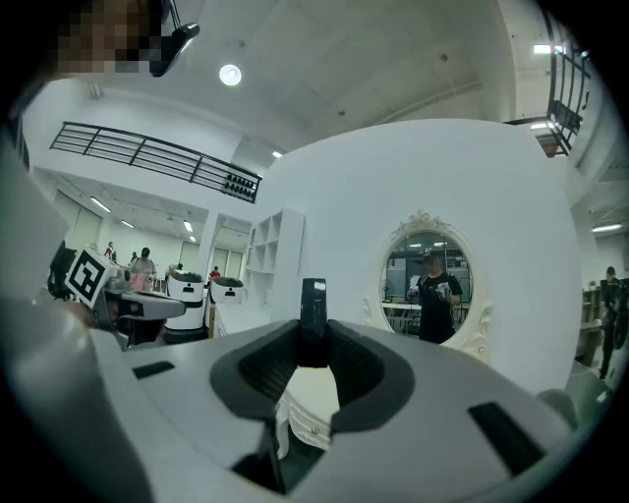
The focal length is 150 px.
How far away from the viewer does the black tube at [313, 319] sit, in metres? Approximately 0.11m.
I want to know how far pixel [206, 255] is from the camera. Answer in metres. Approximately 2.49m.
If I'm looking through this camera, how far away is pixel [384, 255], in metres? Approximately 0.75m.
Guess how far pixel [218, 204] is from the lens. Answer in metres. Approximately 2.71m.
